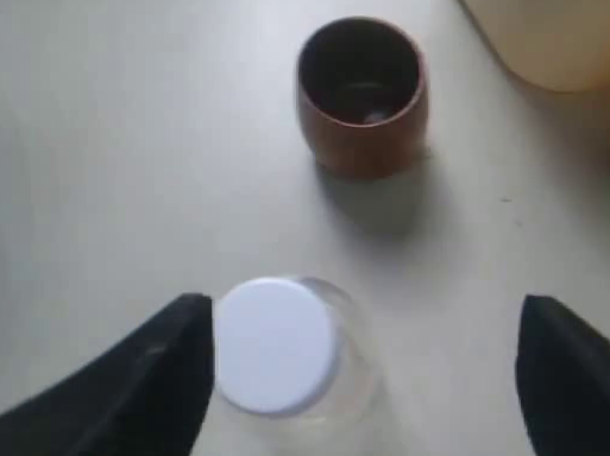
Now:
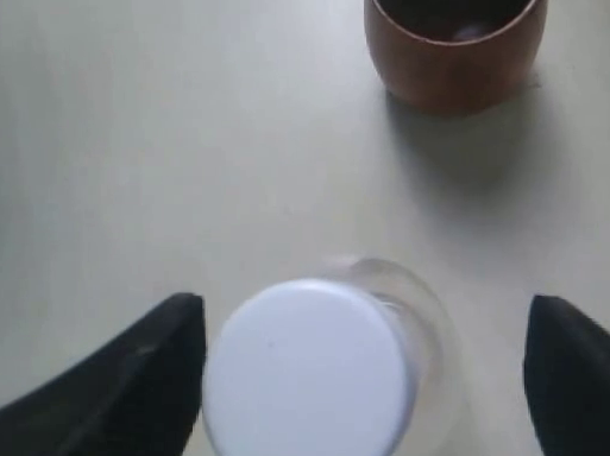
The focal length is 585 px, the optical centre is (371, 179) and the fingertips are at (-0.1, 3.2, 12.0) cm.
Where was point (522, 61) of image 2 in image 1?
[414, 138]
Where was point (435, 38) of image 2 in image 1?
[349, 121]
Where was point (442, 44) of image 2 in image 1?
[354, 126]
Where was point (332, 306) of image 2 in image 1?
[291, 296]
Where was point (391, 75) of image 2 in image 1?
[318, 149]
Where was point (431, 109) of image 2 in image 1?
[350, 175]
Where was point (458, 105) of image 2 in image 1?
[370, 172]
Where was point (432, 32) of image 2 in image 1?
[346, 117]
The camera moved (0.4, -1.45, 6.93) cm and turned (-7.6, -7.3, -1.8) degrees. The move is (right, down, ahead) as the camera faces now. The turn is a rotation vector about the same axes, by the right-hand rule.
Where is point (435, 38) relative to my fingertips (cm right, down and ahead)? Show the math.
Match in image 1: (349, 121)
Lens distortion: small
Without the rotation = (349, 121) rotated by (7.6, 7.3, 1.8) degrees = (427, 41)
Parallax in x = 427 - 435 = -8 px, too small to triangulate
Estimated depth ≈ 27.9 cm
Right of the camera = (x - centre x) × depth / focal length = (435 - 371) × 27.9 / 585 = 3.1 cm
Down from the camera = (y - centre y) × depth / focal length = (38 - 179) × 27.9 / 585 = -6.7 cm
Offset = (right, down, depth) - fingertips = (3.1, -6.7, 27.9) - (-0.1, 3.2, 12.0) = (3.2, -9.9, 15.9) cm
Is that point where the fingertips would close? no
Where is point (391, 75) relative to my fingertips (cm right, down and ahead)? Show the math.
Match in image 1: (318, 149)
Lens distortion: small
Without the rotation = (318, 149) rotated by (7.6, 7.3, 1.8) degrees = (395, 70)
Parallax in y = 70 - 75 = -5 px, too small to triangulate
Estimated depth ≈ 24.2 cm
Right of the camera = (x - centre x) × depth / focal length = (391 - 371) × 24.2 / 585 = 0.8 cm
Down from the camera = (y - centre y) × depth / focal length = (75 - 179) × 24.2 / 585 = -4.3 cm
Offset = (right, down, depth) - fingertips = (0.8, -4.3, 24.2) - (-0.1, 3.2, 12.0) = (0.9, -7.5, 12.2) cm
Is that point where the fingertips would close? no
